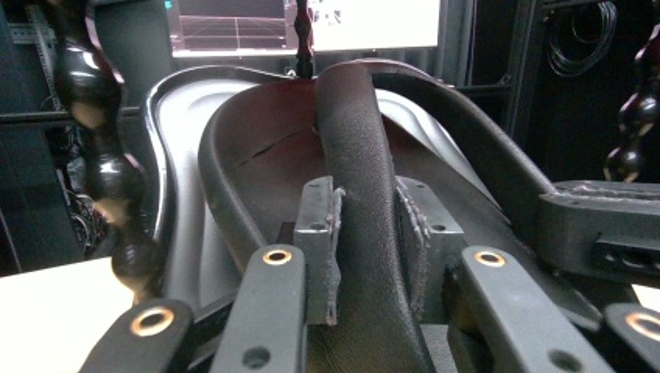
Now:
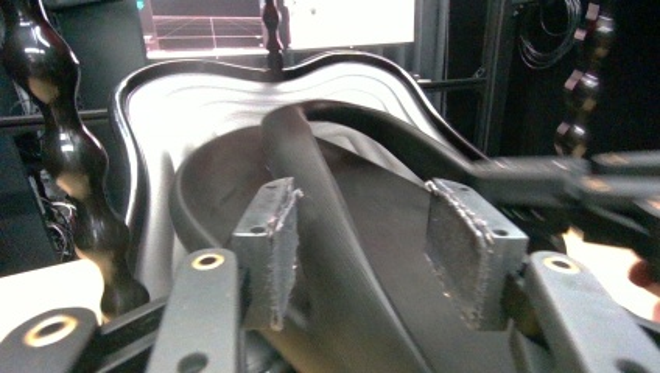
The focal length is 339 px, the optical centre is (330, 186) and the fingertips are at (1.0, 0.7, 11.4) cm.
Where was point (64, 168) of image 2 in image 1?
[104, 192]
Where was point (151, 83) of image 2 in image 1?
[181, 88]
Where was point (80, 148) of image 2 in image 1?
[121, 173]
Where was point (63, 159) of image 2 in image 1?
[103, 183]
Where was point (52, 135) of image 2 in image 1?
[93, 161]
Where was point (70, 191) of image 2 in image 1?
[109, 217]
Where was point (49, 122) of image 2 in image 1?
[90, 145]
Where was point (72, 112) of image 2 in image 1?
[115, 137]
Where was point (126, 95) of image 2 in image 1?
[157, 101]
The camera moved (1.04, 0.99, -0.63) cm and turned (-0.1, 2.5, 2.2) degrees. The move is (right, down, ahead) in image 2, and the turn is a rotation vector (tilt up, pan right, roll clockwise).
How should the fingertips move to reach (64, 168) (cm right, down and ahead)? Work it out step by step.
In image 1: (104, 192)
Lens distortion: small
With the camera's turn undone = (104, 192) rotated by (0.1, -2.5, -2.2) degrees = (82, 201)
Disparity in y = 201 − 168 = 33 px
Pixels from centre = 201 − 186 = 15 px
Depth = (focal length × move down − pixels from centre × move ahead) / disparity = (339 × 0.99 − 15 × (-0.63)) / 33 = (335.61 − (-9.45)) / 33 = 345.06 / 33 = 10.5 cm
Right of the camera = (x − centre x) × depth / focal length = (64 − 330) × 10.5 / 339 = -8.2 cm
Down from the camera = (y − centre y) × depth / focal length = (168 − 186) × 10.5 / 339 = -0.6 cm
Offset = (right, down, depth) − fingertips = (-8.2, -0.6, 10.5) − (1.0, 0.7, 11.4) = (-9.2, -1.3, -0.9) cm
Between the fingers? no
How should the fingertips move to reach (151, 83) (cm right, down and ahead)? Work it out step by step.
In image 1: (181, 88)
Lens distortion: small
With the camera's turn undone = (181, 88) rotated by (0.1, -2.5, -2.2) degrees = (159, 92)
Disparity in y = 92 − 83 = 9 px, too small to triangulate
Estimated depth ≈ 28.8 cm
Right of the camera ≈ -15.3 cm
Down from the camera ≈ -8.9 cm
Offset = (right, down, depth) − fingertips = (-15.3, -8.9, 28.8) − (1.0, 0.7, 11.4) = (-16.3, -9.6, 17.4) cm
Between the fingers? no
